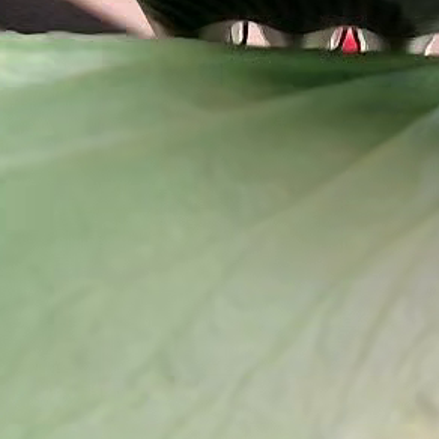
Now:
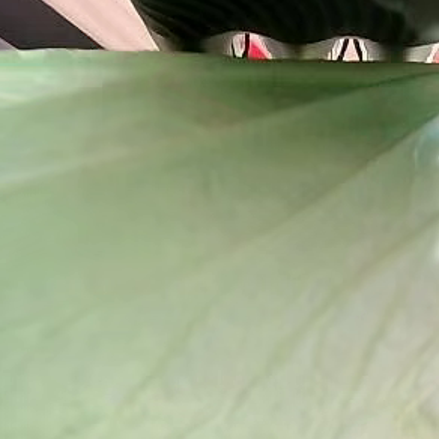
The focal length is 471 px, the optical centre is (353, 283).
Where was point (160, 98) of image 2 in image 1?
moved
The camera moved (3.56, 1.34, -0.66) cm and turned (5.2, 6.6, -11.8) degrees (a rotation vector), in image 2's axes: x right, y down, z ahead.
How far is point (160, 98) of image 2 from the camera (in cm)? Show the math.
Match in image 1: it moved, so can't triangulate
Depth by eye ≈ 9.7 cm
